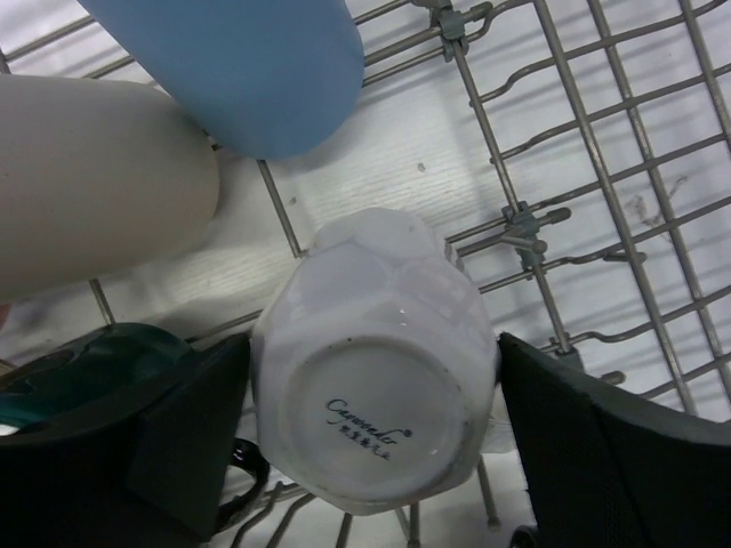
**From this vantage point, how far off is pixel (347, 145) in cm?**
25.2 cm

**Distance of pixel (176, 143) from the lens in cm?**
18.8 cm

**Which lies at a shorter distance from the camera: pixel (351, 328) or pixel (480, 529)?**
pixel (351, 328)

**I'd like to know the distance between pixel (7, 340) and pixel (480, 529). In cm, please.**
31.4 cm

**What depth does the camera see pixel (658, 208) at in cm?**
24.5 cm

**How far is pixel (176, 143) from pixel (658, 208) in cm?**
24.7 cm

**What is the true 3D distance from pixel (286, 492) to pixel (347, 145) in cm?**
20.8 cm

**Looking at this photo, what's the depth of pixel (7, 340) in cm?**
27.5 cm

